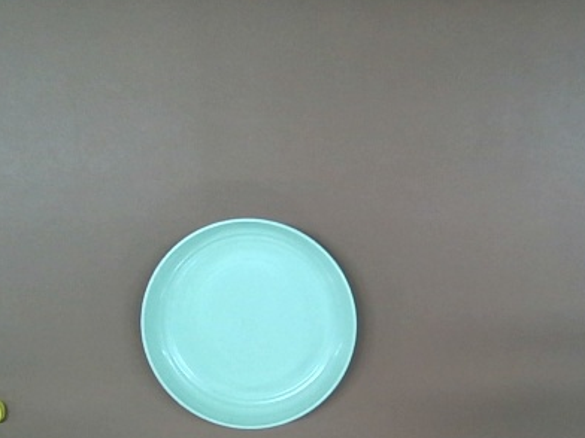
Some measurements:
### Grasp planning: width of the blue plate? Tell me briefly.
I'd put it at 19.8 cm.

